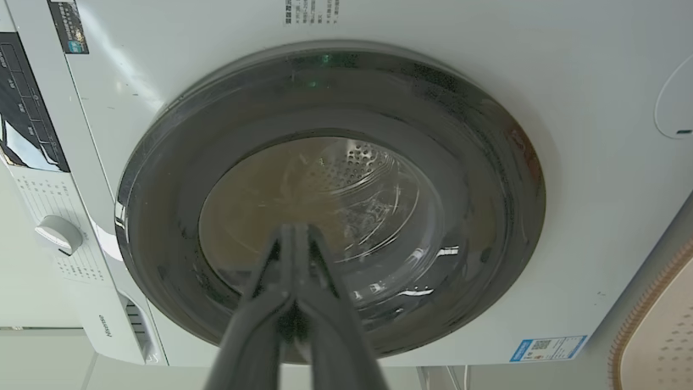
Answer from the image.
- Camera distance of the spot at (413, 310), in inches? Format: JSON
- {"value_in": 23.5}
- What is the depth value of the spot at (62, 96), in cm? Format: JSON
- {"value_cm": 38.2}
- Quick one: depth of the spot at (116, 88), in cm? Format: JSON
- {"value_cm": 38.3}
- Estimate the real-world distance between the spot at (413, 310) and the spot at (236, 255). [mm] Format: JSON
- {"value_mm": 259}
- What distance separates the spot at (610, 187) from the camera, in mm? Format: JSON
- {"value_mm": 532}
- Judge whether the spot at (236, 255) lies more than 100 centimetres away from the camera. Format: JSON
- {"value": false}
